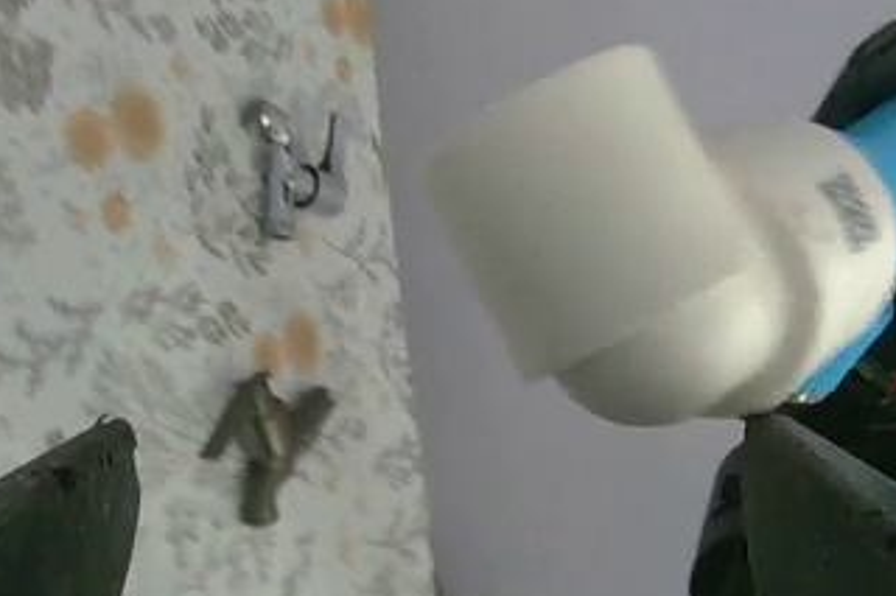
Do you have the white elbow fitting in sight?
yep
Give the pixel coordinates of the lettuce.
not in this picture
